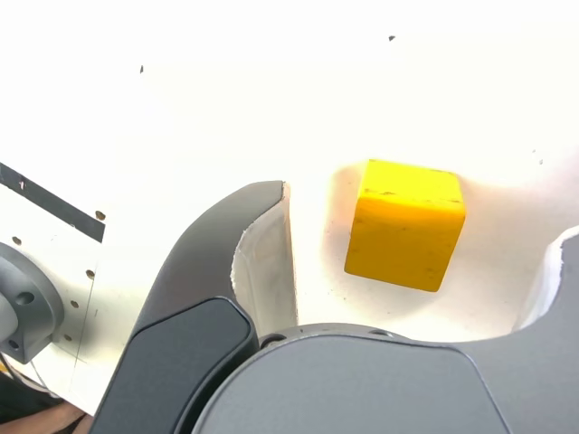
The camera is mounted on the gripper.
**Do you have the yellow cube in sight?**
Yes.

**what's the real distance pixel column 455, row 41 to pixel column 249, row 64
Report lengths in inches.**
3.5 inches.

